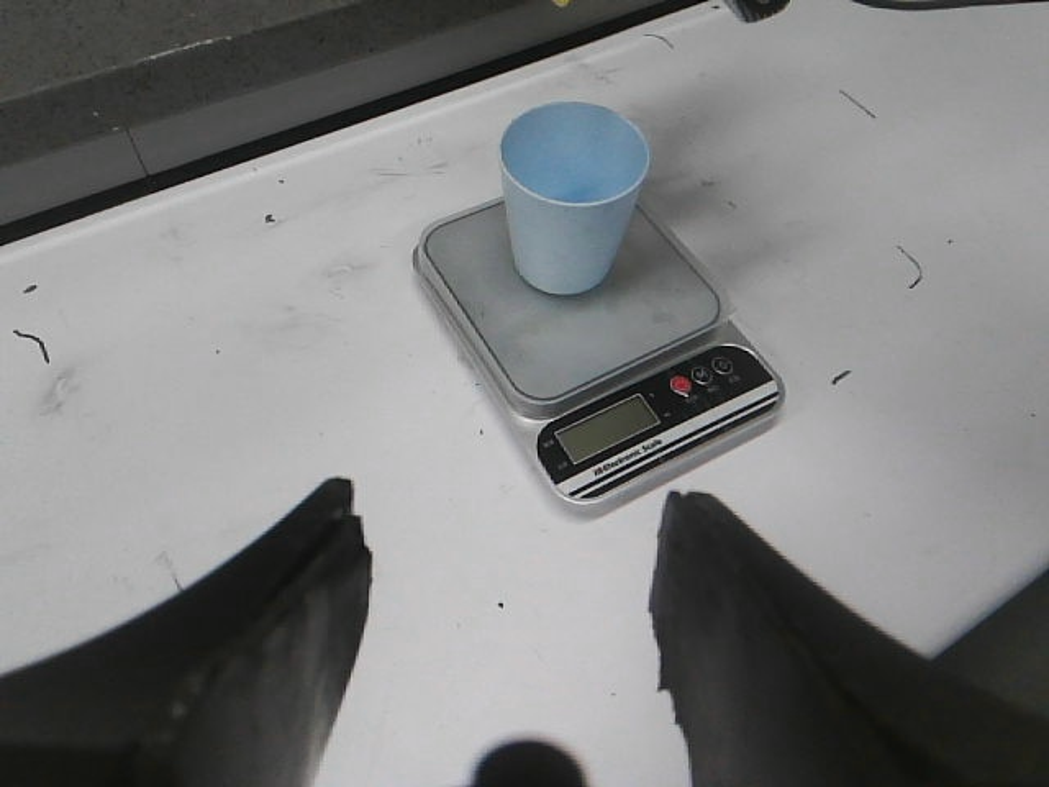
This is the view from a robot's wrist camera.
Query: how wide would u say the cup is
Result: 6.6 centimeters
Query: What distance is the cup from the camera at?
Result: 43.4 centimeters
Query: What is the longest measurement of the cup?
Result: 9.9 centimeters
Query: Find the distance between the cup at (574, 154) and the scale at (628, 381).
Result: 12.6 centimeters
